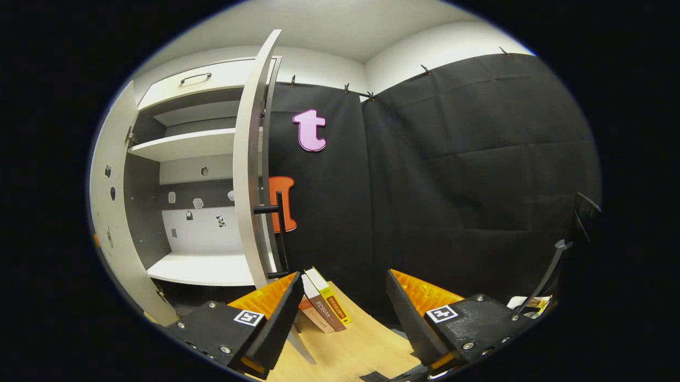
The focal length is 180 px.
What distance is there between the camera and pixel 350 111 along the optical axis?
1175 mm

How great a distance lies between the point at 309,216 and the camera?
988mm

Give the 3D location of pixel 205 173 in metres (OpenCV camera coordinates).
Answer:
(-0.543, -0.086, 0.546)

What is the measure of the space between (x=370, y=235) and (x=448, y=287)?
0.68 metres

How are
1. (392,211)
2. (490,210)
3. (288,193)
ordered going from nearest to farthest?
(490,210) < (288,193) < (392,211)

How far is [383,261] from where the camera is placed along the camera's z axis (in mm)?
1098

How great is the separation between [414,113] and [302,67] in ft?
5.69

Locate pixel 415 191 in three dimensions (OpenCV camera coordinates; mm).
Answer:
(426, -1, 911)

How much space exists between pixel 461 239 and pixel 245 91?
0.94 metres

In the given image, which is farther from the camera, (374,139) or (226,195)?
(374,139)

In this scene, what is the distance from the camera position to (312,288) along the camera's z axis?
45.8 cm

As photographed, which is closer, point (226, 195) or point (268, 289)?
point (268, 289)

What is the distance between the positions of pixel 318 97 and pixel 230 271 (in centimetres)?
123.4

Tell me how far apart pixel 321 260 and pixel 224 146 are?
2.914 ft

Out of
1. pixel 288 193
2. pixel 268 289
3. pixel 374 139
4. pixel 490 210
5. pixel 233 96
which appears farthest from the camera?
pixel 374 139

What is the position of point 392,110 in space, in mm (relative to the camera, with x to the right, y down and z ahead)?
(358, -628, 1038)

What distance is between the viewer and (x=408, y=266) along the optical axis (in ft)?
3.02

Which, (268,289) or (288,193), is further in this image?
(288,193)

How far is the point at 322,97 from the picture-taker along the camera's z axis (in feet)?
3.53

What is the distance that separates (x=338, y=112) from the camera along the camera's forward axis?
1.13 meters

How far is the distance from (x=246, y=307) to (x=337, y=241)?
1.02 m

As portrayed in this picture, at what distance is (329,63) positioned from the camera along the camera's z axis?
1829 millimetres

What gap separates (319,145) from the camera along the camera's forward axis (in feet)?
3.44
